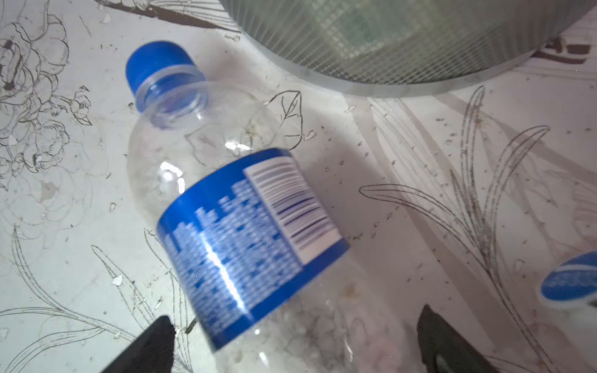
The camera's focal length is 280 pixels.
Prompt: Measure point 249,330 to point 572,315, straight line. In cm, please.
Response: 9.8 centimetres

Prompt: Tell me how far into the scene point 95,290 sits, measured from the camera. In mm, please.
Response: 150 millimetres

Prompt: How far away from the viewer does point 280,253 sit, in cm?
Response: 7.8 centimetres

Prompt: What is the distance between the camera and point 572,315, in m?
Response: 0.089 metres

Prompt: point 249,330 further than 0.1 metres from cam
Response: No

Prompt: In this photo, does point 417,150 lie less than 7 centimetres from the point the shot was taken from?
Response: No

